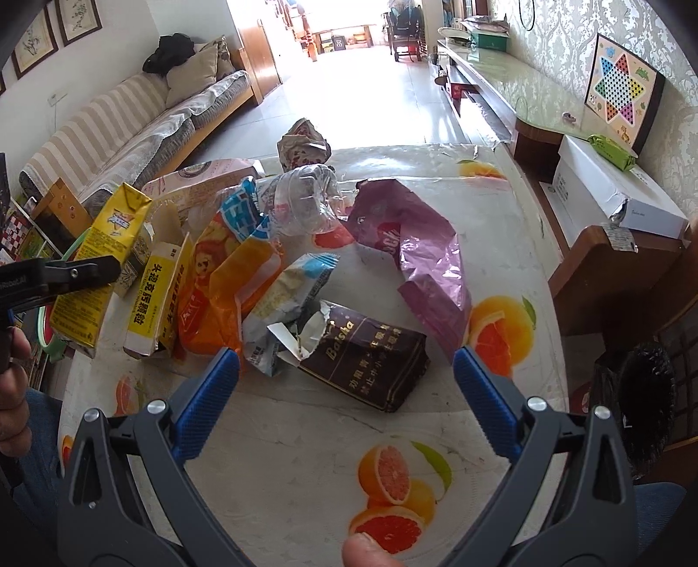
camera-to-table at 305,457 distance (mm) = 135
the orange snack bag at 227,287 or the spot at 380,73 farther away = spot at 380,73
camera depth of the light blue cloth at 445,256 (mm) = Light blue cloth not found
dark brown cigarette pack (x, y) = 366,357
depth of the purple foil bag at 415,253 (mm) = 162
